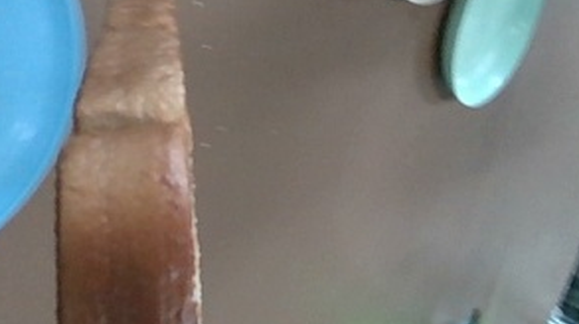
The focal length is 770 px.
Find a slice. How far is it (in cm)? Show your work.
Position in the image: (127, 253)
Edges: (57, 273), (197, 266)
Span in the image = √((197 - 57)² + (273 - 266)²) = 140 px
Actual span ≈ 1.9 cm
Depth = focal length · actual span / span in the image = 770 · 1.9 / 140 = 10.4 cm
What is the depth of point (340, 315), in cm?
84.6
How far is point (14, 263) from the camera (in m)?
0.460
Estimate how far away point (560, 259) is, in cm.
161.0
